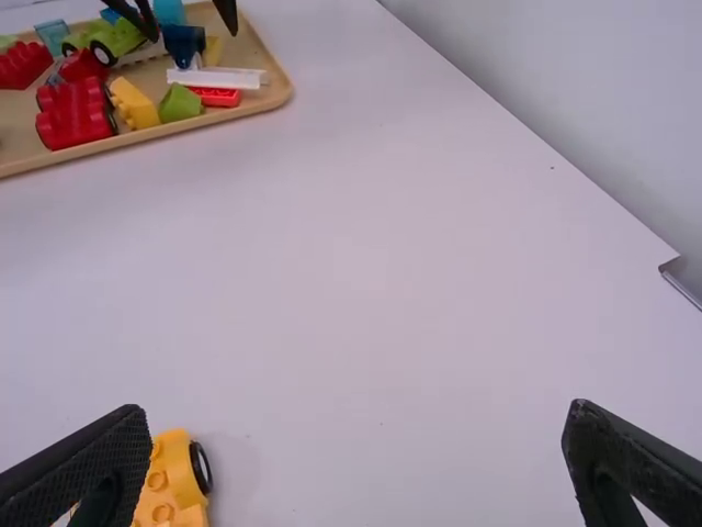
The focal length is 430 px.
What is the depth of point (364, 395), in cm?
26.3
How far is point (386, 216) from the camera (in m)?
0.353
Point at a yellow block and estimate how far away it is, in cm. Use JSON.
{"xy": [135, 107], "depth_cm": 39.7}
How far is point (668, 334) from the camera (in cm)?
28.9
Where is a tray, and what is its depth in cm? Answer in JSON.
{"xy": [23, 153], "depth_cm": 39.9}
